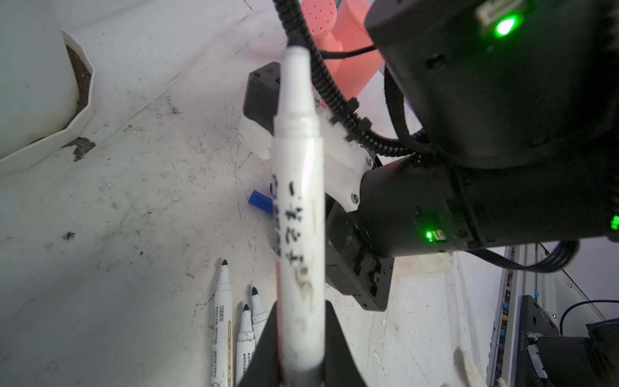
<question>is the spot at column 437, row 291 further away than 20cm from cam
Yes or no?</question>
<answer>Yes.</answer>
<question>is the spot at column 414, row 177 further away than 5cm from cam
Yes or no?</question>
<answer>Yes.</answer>
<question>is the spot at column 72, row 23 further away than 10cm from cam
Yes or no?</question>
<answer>Yes.</answer>
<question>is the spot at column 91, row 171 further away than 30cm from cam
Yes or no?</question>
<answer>No.</answer>
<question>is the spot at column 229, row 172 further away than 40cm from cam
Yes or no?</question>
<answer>No.</answer>
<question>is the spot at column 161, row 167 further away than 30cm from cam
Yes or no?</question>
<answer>No.</answer>
